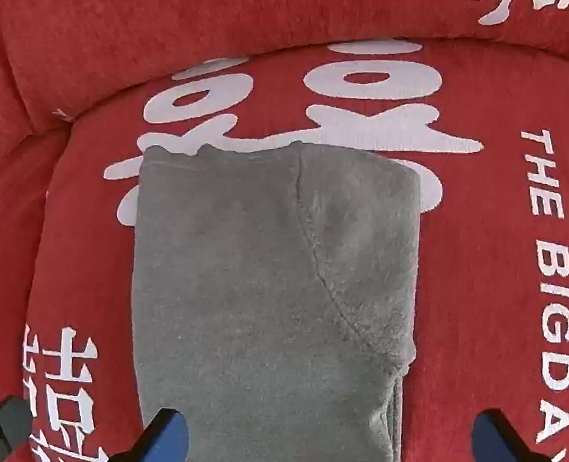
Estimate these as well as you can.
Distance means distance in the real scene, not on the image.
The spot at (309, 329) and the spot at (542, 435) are 215 millimetres apart.
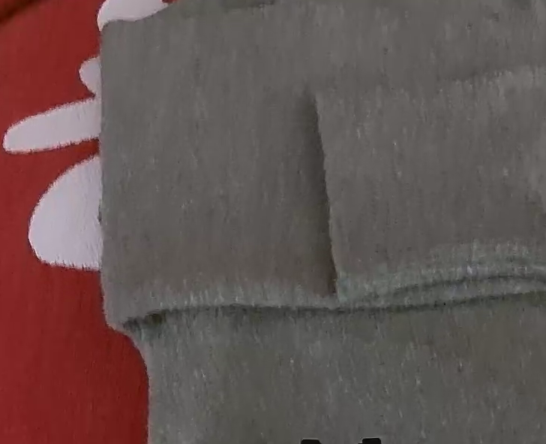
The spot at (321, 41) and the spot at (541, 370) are 164 millimetres apart.
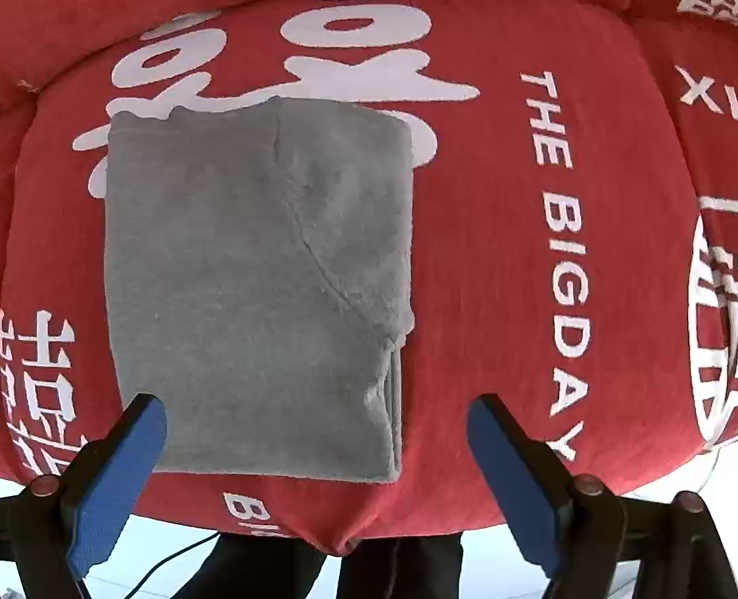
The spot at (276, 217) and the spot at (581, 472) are 321 millimetres apart.
